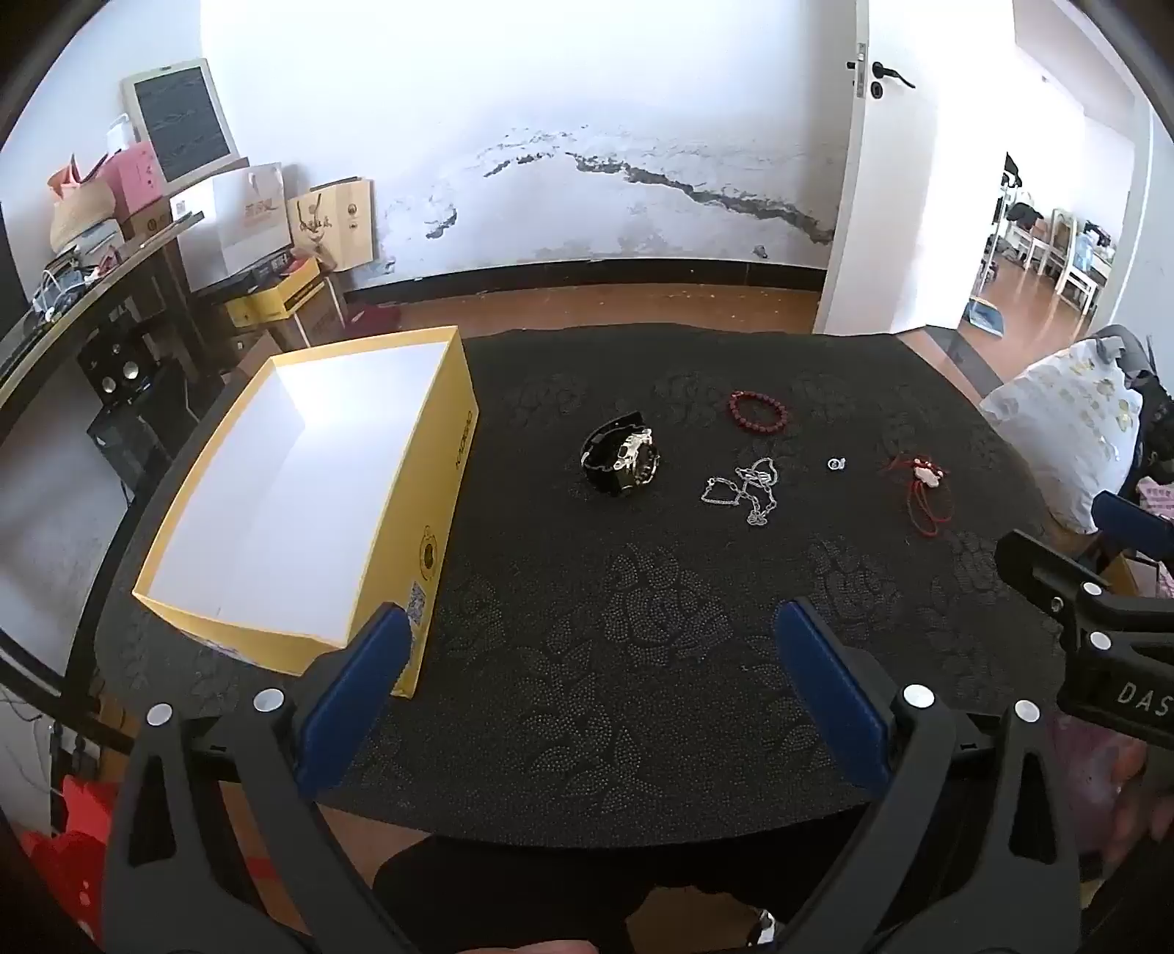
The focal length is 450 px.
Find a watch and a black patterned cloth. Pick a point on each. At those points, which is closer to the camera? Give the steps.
Watch: pixel (621, 459), depth: about 36.8 cm
Black patterned cloth: pixel (605, 693), depth: about 28.0 cm
Compare the depths: 28.0 < 36.8
Closer to the camera: black patterned cloth
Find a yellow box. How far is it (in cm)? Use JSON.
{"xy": [315, 505], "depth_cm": 39.4}
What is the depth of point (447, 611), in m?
0.32
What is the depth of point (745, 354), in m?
0.53
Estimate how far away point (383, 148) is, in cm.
117.4
